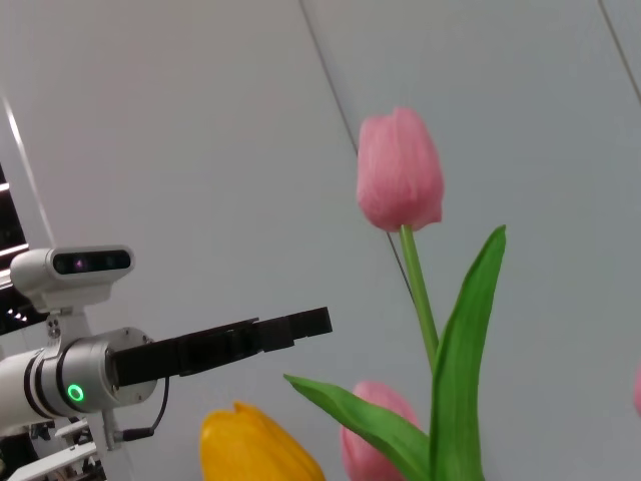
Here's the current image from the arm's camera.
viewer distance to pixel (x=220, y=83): 72.9 cm
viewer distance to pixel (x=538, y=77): 56.5 cm
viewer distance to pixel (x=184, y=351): 42.1 cm
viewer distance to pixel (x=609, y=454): 60.7 cm
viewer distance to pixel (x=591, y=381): 60.1 cm
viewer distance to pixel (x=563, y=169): 56.6 cm
